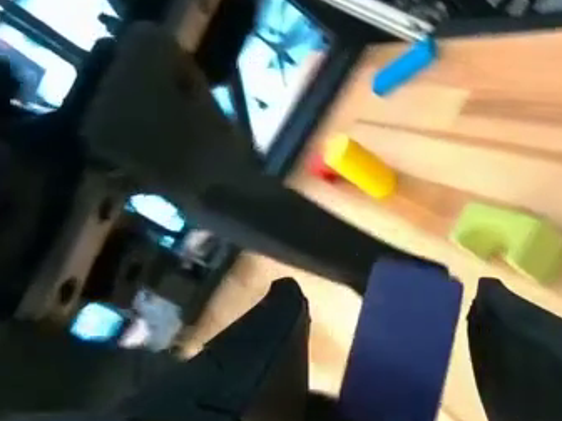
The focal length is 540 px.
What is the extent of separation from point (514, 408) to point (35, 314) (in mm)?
97

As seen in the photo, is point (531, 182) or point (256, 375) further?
point (531, 182)

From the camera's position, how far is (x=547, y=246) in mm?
286

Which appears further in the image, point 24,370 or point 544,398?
point 24,370

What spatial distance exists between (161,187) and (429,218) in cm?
32.0

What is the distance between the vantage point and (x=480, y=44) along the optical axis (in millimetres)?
458

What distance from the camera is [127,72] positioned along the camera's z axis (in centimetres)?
11.3

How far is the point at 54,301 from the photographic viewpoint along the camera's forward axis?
0.125m

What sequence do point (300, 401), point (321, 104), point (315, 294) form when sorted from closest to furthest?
1. point (300, 401)
2. point (315, 294)
3. point (321, 104)

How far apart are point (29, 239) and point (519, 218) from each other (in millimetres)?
254

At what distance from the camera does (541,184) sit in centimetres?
32.9

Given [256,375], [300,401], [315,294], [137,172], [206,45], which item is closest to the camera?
[256,375]

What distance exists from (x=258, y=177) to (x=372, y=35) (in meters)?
0.557

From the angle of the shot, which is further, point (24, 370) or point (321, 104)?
point (321, 104)

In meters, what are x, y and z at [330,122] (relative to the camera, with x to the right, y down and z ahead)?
(0.059, -0.102, 0.629)

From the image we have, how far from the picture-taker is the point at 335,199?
530mm

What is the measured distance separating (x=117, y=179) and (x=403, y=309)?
0.074 m

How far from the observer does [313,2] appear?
609 millimetres

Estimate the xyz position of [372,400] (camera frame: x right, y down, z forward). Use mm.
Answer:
(16, 33, 94)

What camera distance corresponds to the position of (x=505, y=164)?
1.190ft

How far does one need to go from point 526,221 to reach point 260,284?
1.081 feet

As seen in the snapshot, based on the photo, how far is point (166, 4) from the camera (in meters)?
0.138

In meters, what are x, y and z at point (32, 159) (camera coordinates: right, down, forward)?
(-0.053, -0.011, 0.121)
